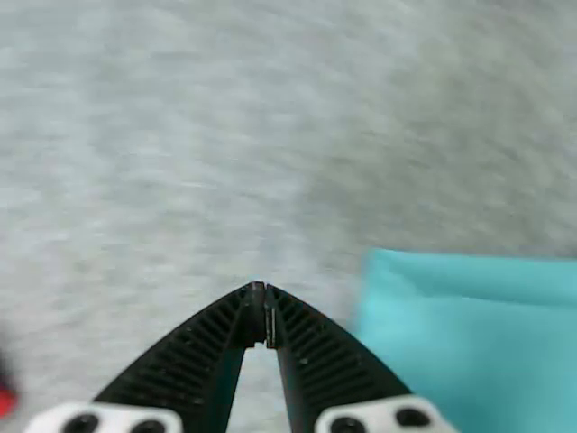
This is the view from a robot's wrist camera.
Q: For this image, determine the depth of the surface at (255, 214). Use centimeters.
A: 17.1 centimeters
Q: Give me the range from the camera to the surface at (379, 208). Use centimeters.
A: 17.1 centimeters
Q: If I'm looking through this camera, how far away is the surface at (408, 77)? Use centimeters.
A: 16.5 centimeters
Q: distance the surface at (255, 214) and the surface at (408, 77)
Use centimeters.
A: 8.3 centimeters
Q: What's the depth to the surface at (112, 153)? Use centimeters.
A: 17.1 centimeters
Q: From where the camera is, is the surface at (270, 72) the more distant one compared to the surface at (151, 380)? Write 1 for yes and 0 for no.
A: 1
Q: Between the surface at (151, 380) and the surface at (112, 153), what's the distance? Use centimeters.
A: 11.2 centimeters
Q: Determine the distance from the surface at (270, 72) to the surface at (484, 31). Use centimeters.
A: 8.6 centimeters
